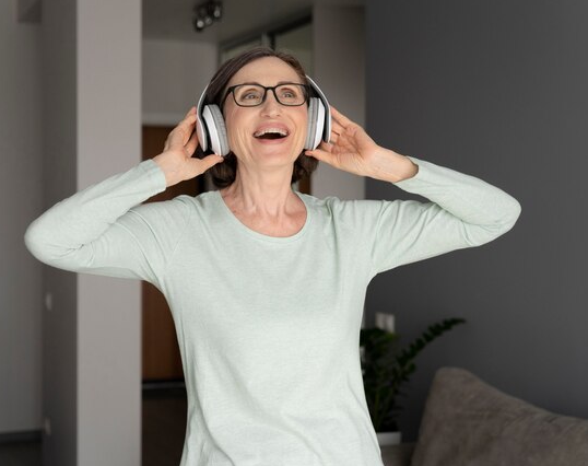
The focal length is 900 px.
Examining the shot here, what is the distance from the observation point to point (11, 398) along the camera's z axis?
235 inches

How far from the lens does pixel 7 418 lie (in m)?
5.97

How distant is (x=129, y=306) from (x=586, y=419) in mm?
2192

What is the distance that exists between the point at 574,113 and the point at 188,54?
493 cm

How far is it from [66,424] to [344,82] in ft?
9.66

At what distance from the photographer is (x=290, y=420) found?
128cm

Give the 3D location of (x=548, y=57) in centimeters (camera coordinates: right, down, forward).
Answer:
(88, -60, 313)

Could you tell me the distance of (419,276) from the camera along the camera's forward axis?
390cm

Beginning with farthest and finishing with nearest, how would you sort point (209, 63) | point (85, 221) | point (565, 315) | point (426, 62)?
point (209, 63) → point (426, 62) → point (565, 315) → point (85, 221)

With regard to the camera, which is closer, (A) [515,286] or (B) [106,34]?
(A) [515,286]

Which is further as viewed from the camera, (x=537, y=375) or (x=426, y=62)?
(x=426, y=62)

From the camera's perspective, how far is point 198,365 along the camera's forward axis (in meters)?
1.32

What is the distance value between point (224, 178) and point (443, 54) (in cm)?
235

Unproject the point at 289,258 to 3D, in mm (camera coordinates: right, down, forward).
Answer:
(-8, 40, 1392)

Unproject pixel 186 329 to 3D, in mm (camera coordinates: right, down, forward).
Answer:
(-160, 144, 1345)

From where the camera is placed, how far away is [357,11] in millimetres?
6151

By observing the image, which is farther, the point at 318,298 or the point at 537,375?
the point at 537,375

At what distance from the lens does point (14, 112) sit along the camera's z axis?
5913mm

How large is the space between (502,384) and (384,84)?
1.55 m

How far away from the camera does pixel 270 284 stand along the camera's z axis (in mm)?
1348

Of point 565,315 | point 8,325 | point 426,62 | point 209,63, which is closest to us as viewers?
point 565,315

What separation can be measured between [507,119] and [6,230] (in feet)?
12.2

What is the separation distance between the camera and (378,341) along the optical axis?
383cm
